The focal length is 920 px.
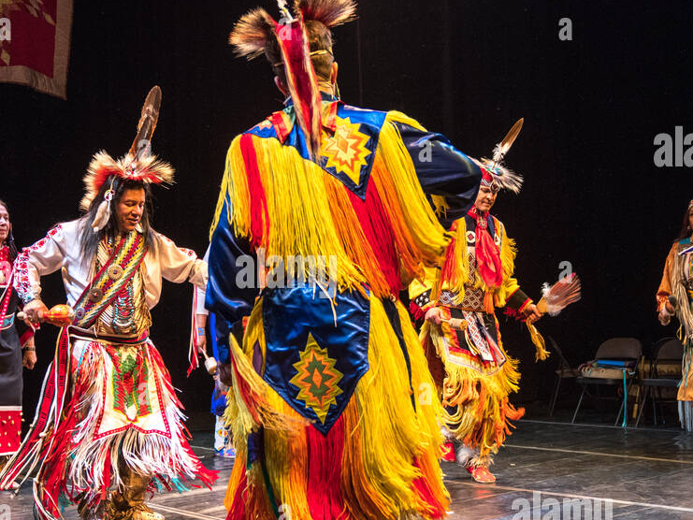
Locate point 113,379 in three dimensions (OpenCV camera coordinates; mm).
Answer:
(-1036, 530, 4009)

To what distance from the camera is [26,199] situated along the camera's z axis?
25.1 ft

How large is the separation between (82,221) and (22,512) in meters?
1.59

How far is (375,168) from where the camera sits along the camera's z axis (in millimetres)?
2440

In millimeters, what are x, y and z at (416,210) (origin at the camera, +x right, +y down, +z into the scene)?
(181, -127, 2428)

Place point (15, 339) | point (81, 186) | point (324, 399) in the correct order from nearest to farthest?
1. point (324, 399)
2. point (15, 339)
3. point (81, 186)

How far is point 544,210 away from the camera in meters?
9.43

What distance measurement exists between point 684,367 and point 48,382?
5.08 m

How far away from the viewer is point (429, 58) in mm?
9183

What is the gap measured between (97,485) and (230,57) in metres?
5.77

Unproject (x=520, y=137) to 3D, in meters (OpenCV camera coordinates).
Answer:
(1.71, -1.21, 9.30)

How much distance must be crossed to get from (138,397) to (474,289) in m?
2.31

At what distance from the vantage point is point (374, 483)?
2282 mm

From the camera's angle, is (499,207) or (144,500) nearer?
(144,500)

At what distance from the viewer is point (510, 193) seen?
9670 millimetres

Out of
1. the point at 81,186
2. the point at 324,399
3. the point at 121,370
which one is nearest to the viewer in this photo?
the point at 324,399

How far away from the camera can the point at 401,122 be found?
2.48 metres

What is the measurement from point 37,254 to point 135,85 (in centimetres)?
442

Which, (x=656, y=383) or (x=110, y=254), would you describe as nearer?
(x=110, y=254)

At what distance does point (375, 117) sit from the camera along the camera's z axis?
2447 mm

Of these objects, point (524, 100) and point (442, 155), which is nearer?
point (442, 155)

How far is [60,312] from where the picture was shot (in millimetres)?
3981

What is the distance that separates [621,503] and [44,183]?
17.7 feet
